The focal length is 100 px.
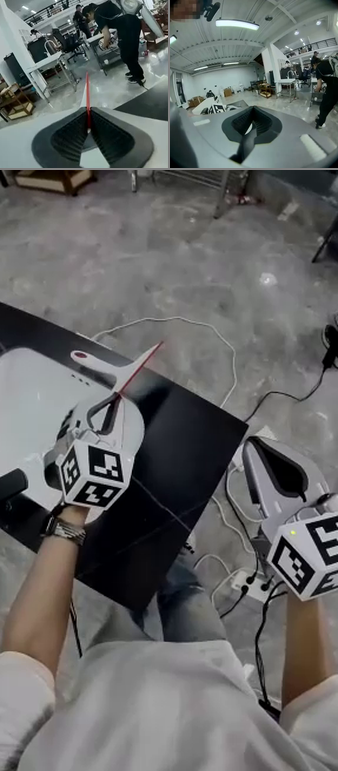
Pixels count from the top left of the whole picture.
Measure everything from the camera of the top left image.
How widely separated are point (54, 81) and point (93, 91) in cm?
98.4

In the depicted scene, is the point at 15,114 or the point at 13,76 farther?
the point at 13,76

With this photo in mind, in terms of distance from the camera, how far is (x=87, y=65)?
2.29 metres

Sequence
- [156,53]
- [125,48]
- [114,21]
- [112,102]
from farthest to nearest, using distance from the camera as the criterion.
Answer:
1. [156,53]
2. [112,102]
3. [125,48]
4. [114,21]

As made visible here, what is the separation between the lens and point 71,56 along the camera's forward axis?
10.384ft

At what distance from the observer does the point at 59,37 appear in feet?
8.46

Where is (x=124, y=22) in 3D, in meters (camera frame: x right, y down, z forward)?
(0.480, -0.705, 0.948)

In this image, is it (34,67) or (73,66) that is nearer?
(34,67)

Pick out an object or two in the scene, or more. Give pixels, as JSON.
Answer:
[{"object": "squeegee", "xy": [87, 93]}]

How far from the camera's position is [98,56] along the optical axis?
76.76 inches

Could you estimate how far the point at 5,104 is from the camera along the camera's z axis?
75.23 inches

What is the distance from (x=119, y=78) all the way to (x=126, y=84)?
0.24 m

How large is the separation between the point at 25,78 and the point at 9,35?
3.942 feet

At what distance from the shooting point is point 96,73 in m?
2.30

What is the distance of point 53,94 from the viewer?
235.2cm

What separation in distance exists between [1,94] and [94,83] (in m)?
1.95

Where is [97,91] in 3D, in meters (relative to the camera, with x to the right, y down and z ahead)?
(0.240, 0.141, 1.756)

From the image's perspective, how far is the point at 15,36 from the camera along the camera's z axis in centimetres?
168.6
